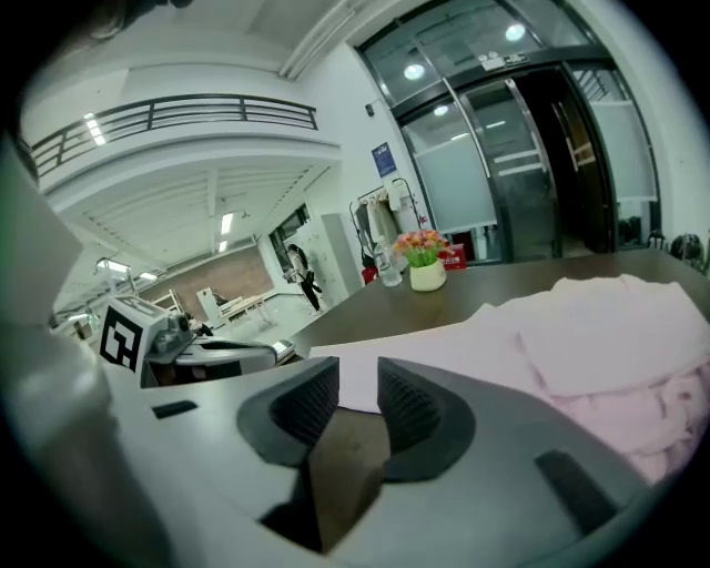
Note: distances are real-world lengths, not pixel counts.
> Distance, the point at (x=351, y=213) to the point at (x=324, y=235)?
62.7 centimeters
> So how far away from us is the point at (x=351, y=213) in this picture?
264.1 centimeters
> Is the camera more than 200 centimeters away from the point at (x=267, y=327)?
yes
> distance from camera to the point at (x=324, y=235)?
290.0 centimeters
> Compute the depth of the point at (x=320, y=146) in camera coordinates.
222.3 centimeters
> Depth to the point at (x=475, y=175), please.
172.3 centimeters
